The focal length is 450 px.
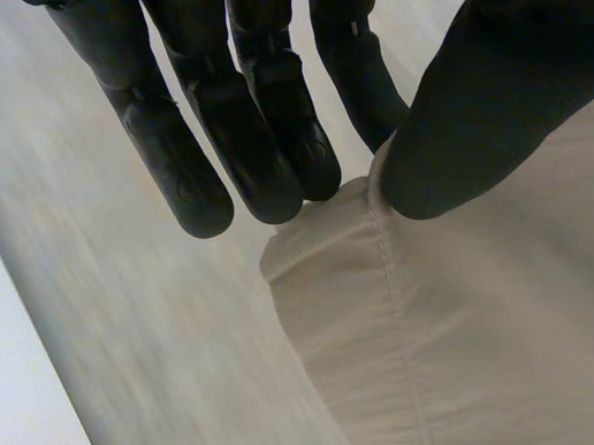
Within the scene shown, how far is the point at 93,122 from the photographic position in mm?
667

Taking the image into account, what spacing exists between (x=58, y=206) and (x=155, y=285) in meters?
0.185

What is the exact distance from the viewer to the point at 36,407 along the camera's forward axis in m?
0.591

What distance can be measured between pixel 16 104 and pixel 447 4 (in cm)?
64.6

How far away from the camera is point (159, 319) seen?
0.602m

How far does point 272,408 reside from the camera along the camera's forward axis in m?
0.564

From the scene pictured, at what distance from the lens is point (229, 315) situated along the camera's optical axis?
1.942ft

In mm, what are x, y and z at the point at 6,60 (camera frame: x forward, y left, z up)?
(700, 433, 243)

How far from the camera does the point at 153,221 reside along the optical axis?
628 mm

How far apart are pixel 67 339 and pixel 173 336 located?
0.144 metres

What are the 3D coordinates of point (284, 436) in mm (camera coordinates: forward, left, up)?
(555, 15, -265)

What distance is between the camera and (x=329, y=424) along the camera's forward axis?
55.3 cm

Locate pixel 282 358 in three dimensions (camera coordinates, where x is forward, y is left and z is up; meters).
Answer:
(0.574, 0.018, -0.173)

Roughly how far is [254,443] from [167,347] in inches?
6.46

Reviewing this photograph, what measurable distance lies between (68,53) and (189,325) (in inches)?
17.56

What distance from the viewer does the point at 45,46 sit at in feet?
2.290

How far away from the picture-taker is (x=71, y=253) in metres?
0.633

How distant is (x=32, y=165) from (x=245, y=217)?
320 millimetres
